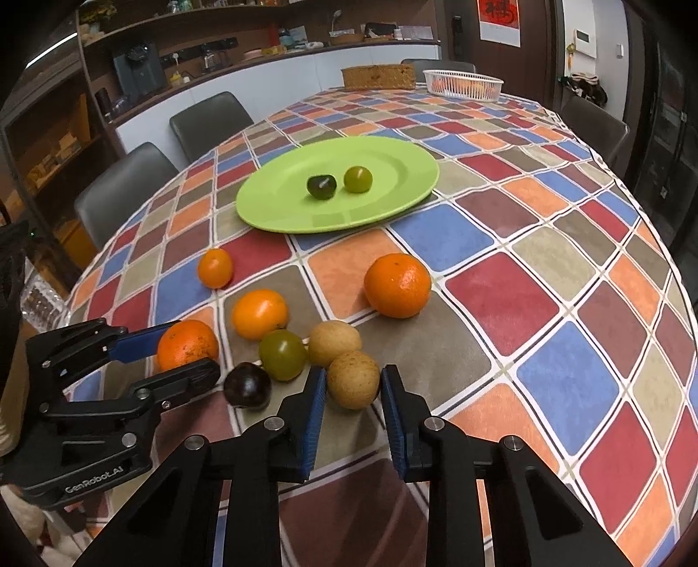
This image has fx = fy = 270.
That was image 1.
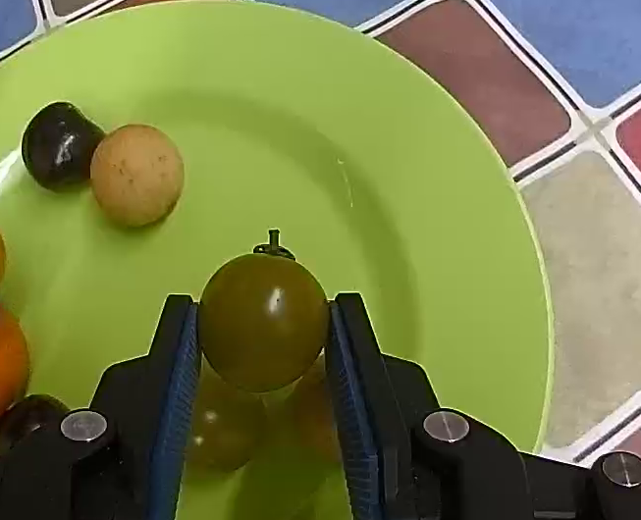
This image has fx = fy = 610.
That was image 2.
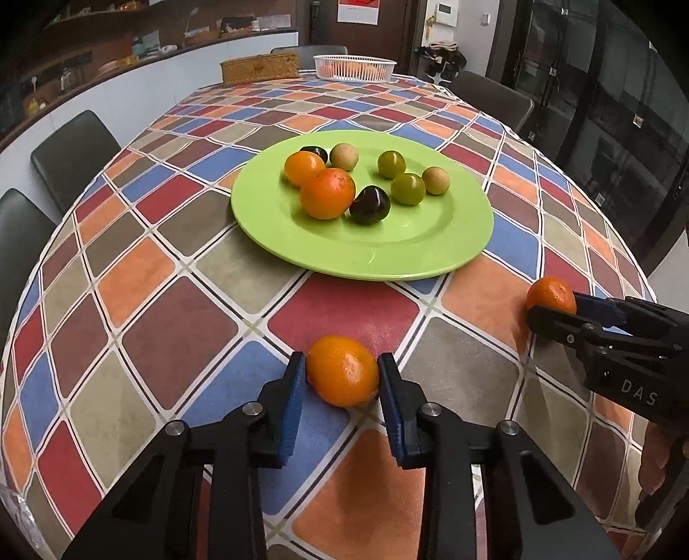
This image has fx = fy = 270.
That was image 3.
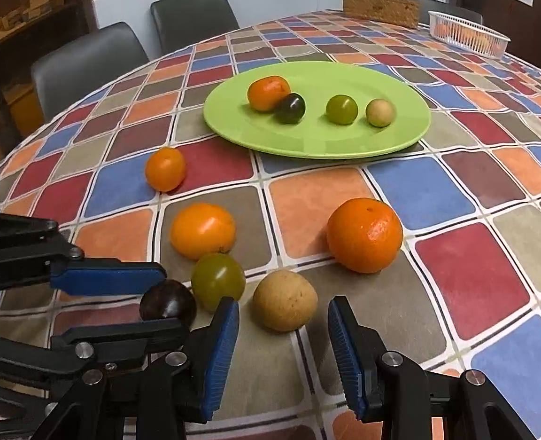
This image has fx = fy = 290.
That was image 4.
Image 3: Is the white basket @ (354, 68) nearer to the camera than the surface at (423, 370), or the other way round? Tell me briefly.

The nearer one is the surface at (423, 370).

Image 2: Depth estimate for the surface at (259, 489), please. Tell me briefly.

The camera is 147 mm from the surface at (259, 489).

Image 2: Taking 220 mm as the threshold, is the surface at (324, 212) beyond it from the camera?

No.

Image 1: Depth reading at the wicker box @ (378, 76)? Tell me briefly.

Somewhere near 688 mm.

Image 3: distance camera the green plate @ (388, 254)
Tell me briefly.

Close to 160 mm.

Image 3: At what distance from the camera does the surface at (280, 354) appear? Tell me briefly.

135 mm, roughly.

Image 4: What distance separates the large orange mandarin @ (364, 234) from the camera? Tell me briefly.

It's 131 mm away.

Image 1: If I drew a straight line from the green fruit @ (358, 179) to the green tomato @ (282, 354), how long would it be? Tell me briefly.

It's about 182 mm.

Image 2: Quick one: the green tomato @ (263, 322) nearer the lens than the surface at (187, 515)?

Yes.

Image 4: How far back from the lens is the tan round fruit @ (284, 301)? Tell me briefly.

I'd estimate 120 mm.

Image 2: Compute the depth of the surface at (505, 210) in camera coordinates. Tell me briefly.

It's 153 mm away.

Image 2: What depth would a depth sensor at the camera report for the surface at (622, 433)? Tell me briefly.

Close to 148 mm.

